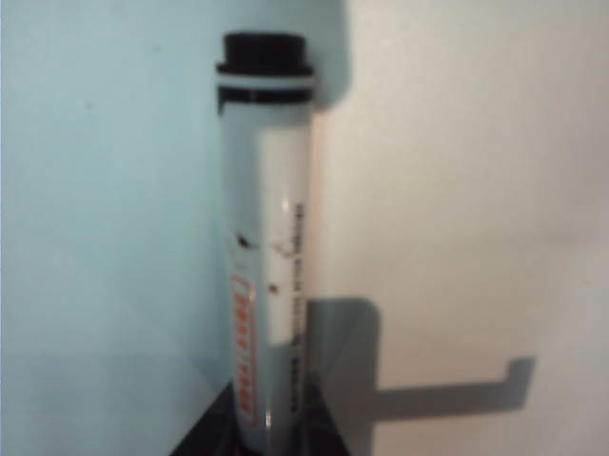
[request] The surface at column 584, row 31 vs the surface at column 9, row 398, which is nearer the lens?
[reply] the surface at column 584, row 31
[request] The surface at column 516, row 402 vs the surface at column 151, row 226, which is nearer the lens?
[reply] the surface at column 151, row 226
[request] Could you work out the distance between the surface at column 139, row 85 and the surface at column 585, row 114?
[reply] 3 in
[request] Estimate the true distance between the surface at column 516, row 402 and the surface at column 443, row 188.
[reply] 3 in
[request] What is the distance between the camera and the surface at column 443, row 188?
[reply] 4 in
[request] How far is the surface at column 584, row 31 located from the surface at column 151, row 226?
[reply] 4 in
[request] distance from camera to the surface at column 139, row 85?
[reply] 3 in
